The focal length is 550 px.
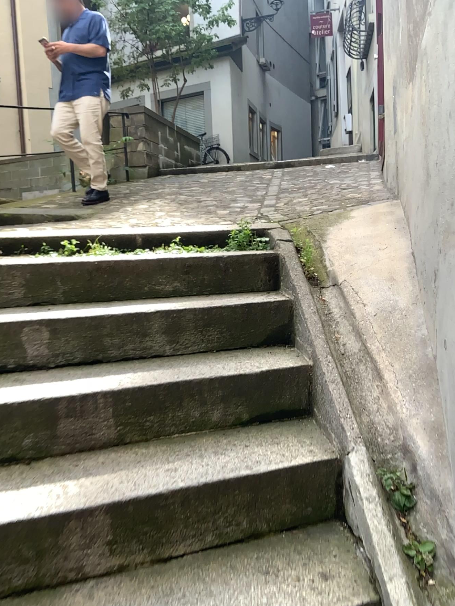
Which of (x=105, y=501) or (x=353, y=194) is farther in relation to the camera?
(x=353, y=194)

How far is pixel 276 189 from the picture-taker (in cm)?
410

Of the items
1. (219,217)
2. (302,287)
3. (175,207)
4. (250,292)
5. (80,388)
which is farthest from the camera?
(175,207)

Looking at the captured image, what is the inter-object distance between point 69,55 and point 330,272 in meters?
3.17

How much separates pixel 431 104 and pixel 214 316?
1.04 metres

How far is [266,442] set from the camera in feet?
5.30

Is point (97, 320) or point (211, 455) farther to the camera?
point (97, 320)

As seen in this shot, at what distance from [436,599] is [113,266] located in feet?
5.22

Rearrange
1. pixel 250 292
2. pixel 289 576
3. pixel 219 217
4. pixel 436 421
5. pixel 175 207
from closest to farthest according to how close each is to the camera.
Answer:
pixel 289 576, pixel 436 421, pixel 250 292, pixel 219 217, pixel 175 207

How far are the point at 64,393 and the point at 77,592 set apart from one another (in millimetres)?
544

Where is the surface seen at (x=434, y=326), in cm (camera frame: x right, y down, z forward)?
(63, 7, 168)

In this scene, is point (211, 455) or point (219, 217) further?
point (219, 217)

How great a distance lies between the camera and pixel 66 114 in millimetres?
4441

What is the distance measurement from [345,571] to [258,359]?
744mm

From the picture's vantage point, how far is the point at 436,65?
4.22 ft

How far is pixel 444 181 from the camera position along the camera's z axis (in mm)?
1406

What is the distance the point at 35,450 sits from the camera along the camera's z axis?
1.56 metres

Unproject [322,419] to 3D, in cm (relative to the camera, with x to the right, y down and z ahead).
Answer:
(29, 36, 170)

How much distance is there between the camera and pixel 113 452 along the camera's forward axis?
1.57m

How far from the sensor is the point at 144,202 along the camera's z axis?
13.4ft

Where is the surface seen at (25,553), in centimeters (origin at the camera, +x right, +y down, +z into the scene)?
(-46, 57, 126)

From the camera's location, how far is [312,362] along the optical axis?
185 cm

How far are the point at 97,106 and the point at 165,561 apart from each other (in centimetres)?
385
